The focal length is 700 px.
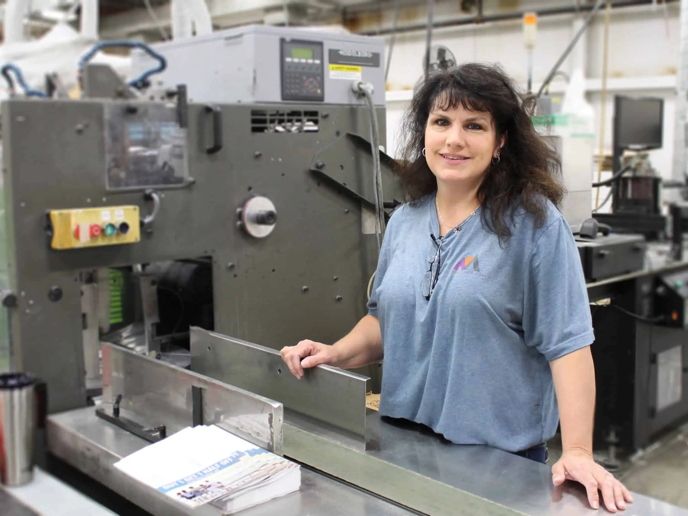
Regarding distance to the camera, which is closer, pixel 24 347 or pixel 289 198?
pixel 24 347

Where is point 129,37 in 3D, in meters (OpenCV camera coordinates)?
(-1.90, -1.95, 6.23)

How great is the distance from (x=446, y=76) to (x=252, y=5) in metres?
3.62

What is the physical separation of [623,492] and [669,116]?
13.7 feet

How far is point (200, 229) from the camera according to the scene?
1.54 m

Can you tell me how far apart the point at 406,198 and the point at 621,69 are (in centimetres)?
385

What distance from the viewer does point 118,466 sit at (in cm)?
116

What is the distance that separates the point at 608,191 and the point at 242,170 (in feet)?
5.00

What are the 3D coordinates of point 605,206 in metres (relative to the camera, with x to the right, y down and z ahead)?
(0.94, -0.19, 2.52)

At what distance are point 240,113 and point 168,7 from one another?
4430 millimetres

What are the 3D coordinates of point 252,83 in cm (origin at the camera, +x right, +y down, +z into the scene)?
(-21, -40, 163)

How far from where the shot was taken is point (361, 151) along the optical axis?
184cm

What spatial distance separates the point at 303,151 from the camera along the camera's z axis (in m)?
1.71

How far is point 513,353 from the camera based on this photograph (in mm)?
1217

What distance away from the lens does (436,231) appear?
1.32 m

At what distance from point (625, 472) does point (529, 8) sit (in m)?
3.29

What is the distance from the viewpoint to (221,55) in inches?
66.7

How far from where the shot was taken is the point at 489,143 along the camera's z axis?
49.3 inches

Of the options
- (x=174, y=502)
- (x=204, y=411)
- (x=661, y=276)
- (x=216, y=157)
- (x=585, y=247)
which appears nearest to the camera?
(x=174, y=502)

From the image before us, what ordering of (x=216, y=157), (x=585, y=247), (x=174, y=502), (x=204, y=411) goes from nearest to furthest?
(x=174, y=502)
(x=204, y=411)
(x=216, y=157)
(x=585, y=247)

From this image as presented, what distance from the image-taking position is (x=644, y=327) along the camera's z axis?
2864 millimetres

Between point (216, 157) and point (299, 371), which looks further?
point (216, 157)

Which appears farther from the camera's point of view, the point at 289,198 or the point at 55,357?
the point at 289,198
